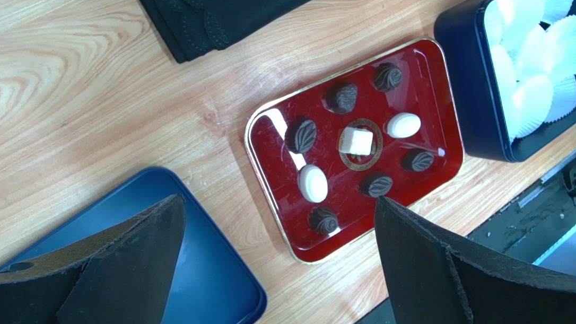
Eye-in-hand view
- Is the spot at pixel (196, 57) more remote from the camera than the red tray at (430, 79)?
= No.
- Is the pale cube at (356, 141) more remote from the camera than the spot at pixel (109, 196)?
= Yes.
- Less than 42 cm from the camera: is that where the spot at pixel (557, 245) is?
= No.
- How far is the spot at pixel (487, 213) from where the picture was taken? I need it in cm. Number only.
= 47.2
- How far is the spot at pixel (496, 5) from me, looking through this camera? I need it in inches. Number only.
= 14.6
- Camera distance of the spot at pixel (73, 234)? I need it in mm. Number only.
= 273
